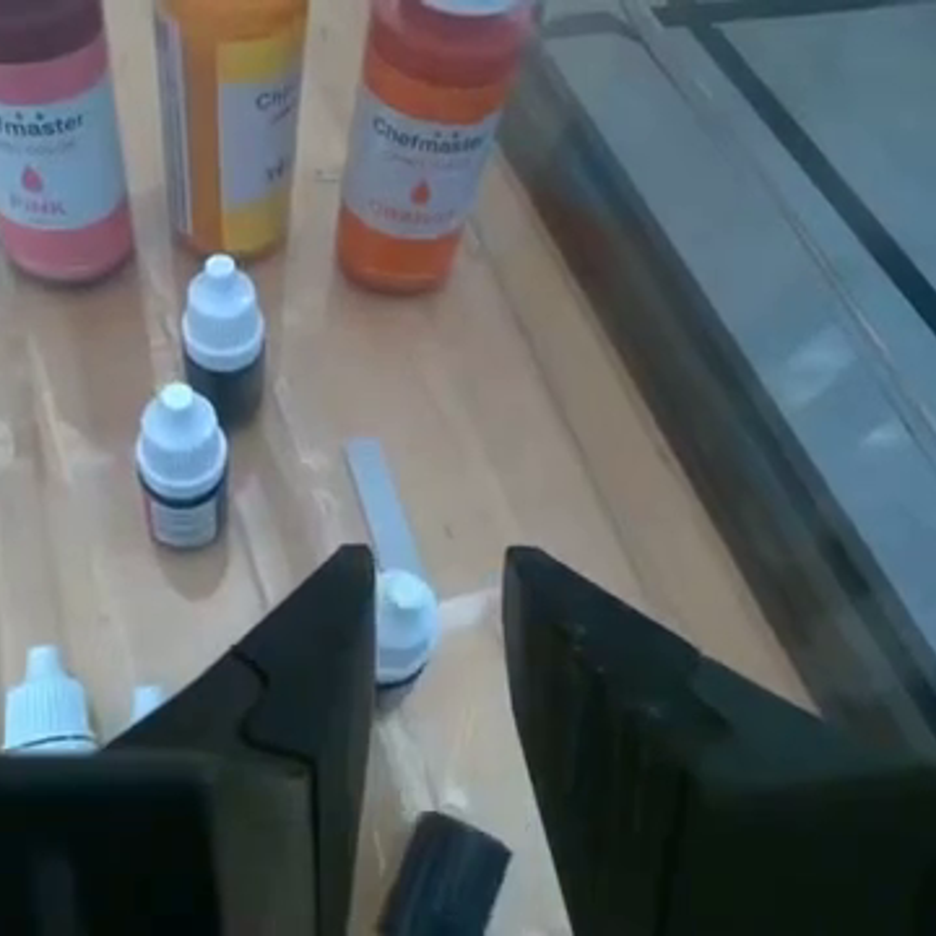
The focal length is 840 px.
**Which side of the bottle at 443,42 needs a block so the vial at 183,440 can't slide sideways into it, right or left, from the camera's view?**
left

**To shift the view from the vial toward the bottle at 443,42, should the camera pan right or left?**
right

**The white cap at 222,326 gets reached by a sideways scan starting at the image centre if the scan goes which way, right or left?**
left

